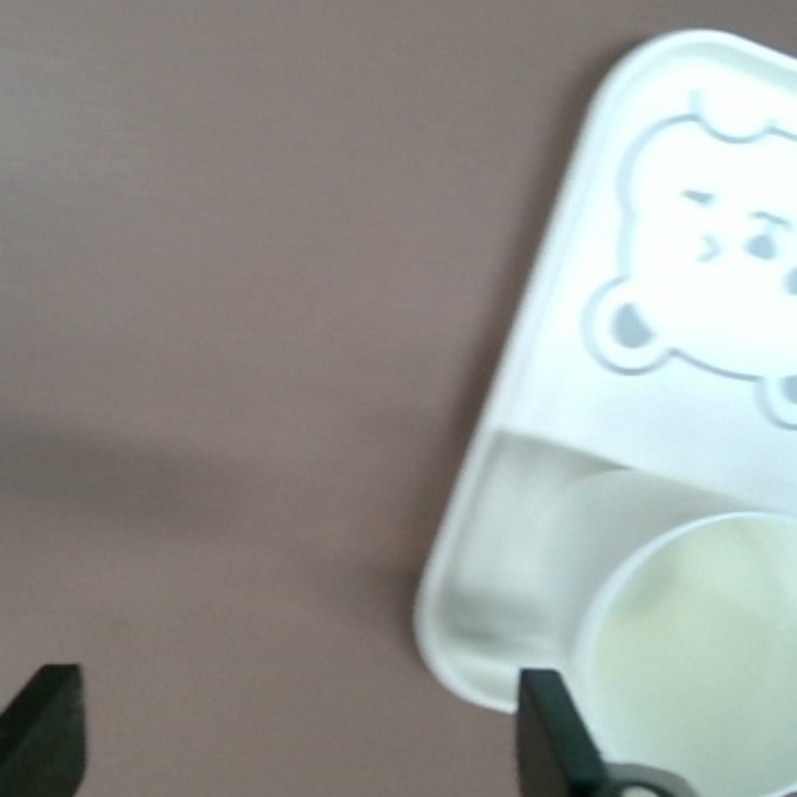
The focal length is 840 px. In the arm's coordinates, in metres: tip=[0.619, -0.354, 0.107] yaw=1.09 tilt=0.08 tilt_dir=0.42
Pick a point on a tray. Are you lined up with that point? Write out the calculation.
Tray: at (782, 307)
Where the gripper would land: (299, 548)
Error right in the picture ≈ 0.157 m
Error up in the picture ≈ 0.075 m
Picture right, in the arm's axes = (cos(yaw), sin(yaw)) = (cos(1.09), sin(1.09)) = (0.462, 0.887)
Picture up, in the arm's axes = (-sin(yaw), cos(yaw)) = (-0.887, 0.462)
Move = error right × picture right + error up × picture up = 0.157 × (0.462, 0.887) + 0.075 × (-0.887, 0.462) = (0.006, 0.174) m
New position = tip + move = (0.619, -0.354) + (0.006, 0.174) = (0.625, -0.180) m
Length of the move = √(0.006² + 0.174²) = 0.174 m
Lined up (within 0.02 m)? 0.174 ≥ 0.02, so no
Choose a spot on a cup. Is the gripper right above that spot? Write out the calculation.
Cup: at (732, 633)
Where the gripper would land: (299, 548)
Error right in the picture ≈ 0.146 m
Error up in the picture ≈ -0.035 m
Picture right, in the arm's axes = (cos(yaw), sin(yaw)) = (cos(1.09), sin(1.09)) = (0.462, 0.887)
Picture up, in the arm's axes = (-sin(yaw), cos(yaw)) = (-0.887, 0.462)
Move = error right × picture right + error up × picture up = 0.146 × (0.462, 0.887) + (-0.035) × (-0.887, 0.462) = (0.098, 0.113) m
New position = tip + move = (0.619, -0.354) + (0.098, 0.113) = (0.717, -0.241) m
Length of the move = √(0.098² + 0.113²) = 0.150 m
Lined up (within 0.02 m)? 0.150 ≥ 0.02, so no
